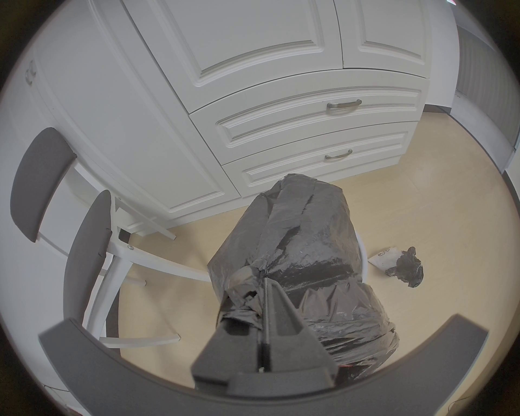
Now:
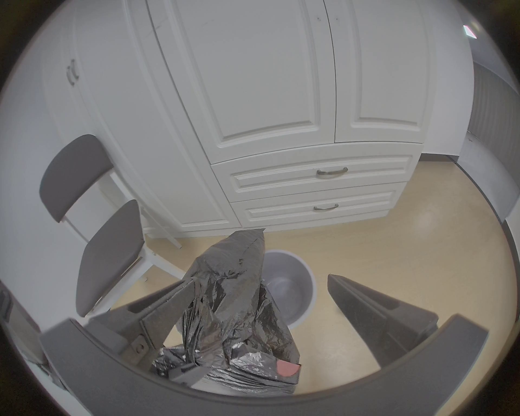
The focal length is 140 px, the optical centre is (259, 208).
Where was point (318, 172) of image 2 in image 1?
[328, 106]
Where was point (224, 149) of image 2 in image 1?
[204, 87]
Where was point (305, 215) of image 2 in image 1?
[314, 169]
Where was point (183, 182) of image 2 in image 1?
[158, 150]
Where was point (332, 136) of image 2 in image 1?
[339, 59]
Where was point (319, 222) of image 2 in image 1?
[330, 176]
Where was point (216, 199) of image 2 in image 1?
[203, 164]
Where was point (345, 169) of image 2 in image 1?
[358, 101]
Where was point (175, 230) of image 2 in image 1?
[164, 219]
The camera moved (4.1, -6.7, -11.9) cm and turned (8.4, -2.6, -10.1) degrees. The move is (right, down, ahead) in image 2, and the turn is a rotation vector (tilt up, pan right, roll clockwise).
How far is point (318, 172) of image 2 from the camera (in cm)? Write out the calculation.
In image 1: (328, 106)
Lens distortion: too large to triangulate
Estimated depth: about 43.4 cm
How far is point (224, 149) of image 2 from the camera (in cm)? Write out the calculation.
In image 1: (204, 87)
Lens distortion: too large to triangulate
Estimated depth: about 39.9 cm
